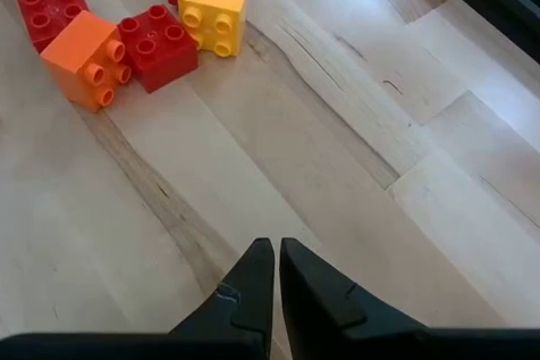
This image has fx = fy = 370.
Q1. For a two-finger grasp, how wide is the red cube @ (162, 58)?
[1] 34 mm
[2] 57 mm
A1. [1] 34 mm

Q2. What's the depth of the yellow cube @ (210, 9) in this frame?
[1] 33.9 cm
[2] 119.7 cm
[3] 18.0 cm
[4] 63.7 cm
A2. [3] 18.0 cm

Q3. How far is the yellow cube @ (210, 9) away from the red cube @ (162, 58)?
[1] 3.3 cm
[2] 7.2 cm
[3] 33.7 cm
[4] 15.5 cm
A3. [1] 3.3 cm

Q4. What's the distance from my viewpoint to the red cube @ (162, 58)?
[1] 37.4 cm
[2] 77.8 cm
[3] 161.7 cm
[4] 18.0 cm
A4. [4] 18.0 cm

